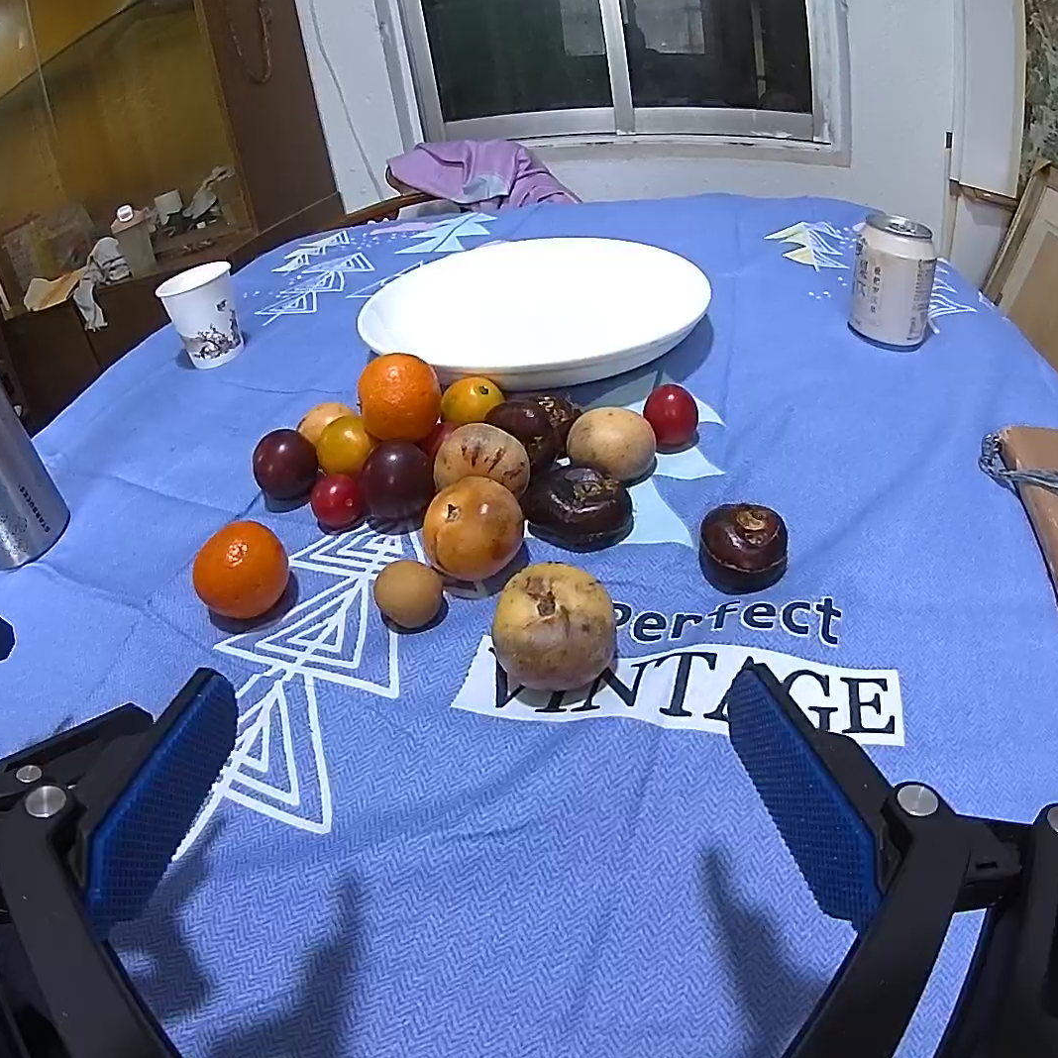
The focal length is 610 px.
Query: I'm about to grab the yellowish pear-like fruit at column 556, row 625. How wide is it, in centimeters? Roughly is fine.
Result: About 4 cm
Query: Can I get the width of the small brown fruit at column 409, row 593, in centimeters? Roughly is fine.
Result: About 3 cm
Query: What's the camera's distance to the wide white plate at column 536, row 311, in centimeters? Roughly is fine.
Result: About 46 cm
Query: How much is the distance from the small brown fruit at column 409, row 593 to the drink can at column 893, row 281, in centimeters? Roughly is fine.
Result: About 38 cm
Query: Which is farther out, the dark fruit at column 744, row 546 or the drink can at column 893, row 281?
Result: The drink can
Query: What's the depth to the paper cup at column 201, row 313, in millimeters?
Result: About 478 mm
